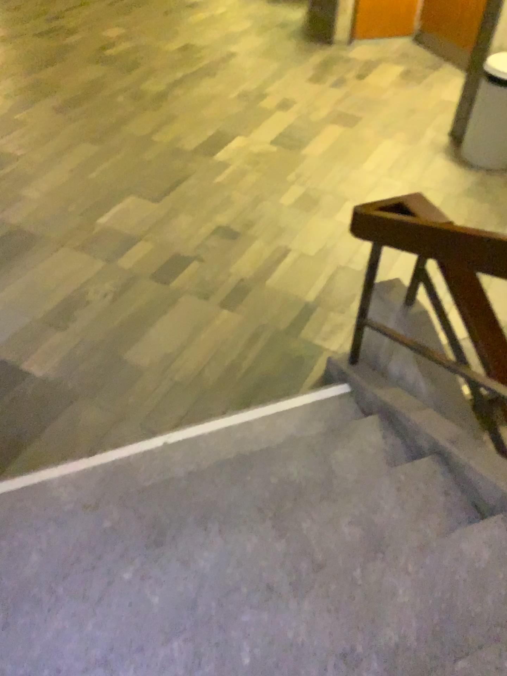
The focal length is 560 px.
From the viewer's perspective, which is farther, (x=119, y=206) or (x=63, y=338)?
(x=119, y=206)

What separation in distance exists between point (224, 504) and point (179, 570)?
0.35 meters

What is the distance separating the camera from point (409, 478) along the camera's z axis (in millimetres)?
2029

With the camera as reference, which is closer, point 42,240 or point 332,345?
point 332,345

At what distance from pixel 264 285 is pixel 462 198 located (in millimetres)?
1781

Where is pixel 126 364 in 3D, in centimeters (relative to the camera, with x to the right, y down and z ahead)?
(-65, 17, 291)

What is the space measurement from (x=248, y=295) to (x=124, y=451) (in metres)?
1.28

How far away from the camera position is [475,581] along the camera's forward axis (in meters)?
1.55

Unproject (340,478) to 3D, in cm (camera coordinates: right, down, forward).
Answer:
(33, 55, 208)

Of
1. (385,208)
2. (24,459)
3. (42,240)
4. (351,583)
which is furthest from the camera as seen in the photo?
(42,240)

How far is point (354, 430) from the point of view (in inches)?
94.1

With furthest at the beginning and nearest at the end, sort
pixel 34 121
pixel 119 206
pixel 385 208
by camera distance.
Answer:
1. pixel 34 121
2. pixel 119 206
3. pixel 385 208

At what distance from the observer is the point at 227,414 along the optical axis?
8.73ft

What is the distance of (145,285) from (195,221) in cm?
74

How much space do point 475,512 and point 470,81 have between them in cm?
363

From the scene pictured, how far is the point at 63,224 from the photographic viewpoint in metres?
3.83

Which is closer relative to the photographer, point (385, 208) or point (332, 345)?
point (385, 208)

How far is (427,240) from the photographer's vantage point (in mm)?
1818

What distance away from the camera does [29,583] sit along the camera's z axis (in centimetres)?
174

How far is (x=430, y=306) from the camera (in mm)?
2311

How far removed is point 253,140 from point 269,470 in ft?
11.1

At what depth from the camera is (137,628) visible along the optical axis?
1570mm

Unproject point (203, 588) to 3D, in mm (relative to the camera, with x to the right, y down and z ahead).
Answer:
(-144, 759, 1648)
